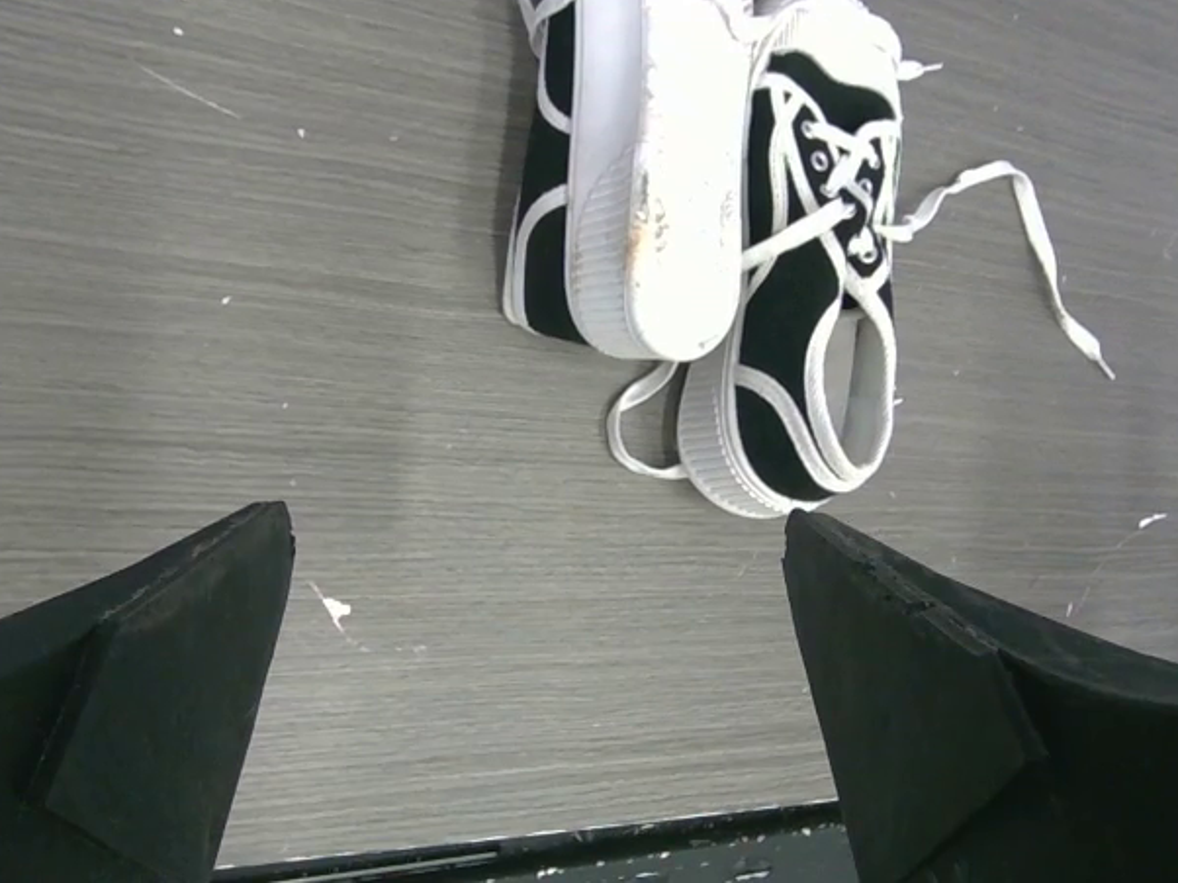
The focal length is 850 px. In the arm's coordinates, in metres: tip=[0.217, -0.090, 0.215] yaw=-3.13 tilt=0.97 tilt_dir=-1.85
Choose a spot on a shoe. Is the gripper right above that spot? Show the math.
Shoe: at (621, 267)
Going straight down, the gripper lands at: (344, 481)
Offset right in the image ≈ 0.082 m
Offset up in the image ≈ 0.076 m
Image right, in the arm's axes = (cos(yaw), sin(yaw)) = (cos(-3.13), sin(-3.13)) = (-1.000, -0.012)
Image up, in the arm's axes = (-sin(yaw), cos(yaw)) = (0.012, -1.000)
Move = offset right * image right + offset up * image up = 0.082 * (-1.000, -0.012) + 0.076 * (0.012, -1.000) = (-0.081, -0.077) m
New position = tip + move = (0.217, -0.090) + (-0.081, -0.077) = (0.136, -0.167) m
Distance to move = sqrt((-0.081)^2 + (-0.077)^2) = 0.112 m
Lined up (within 0.02 m)? 0.112 >= 0.02, so no
